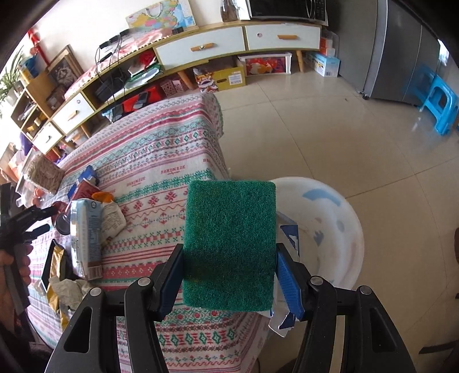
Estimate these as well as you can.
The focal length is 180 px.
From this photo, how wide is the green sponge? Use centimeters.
5.7 cm
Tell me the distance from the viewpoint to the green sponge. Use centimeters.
10.7 cm
